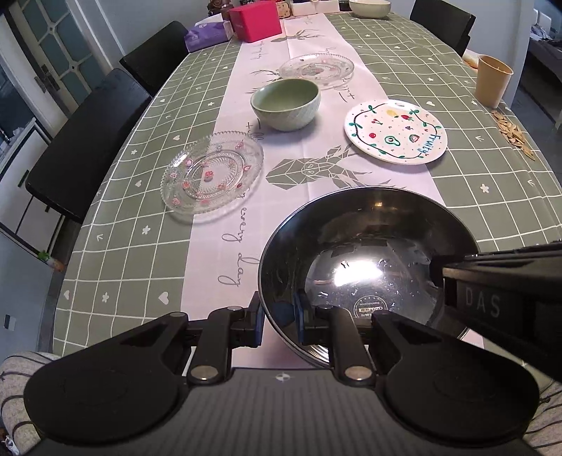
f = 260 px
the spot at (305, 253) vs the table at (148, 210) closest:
The spot at (305, 253)
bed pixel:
Bed not found
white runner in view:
Yes
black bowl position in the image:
(365, 260)
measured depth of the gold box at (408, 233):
Not in this picture
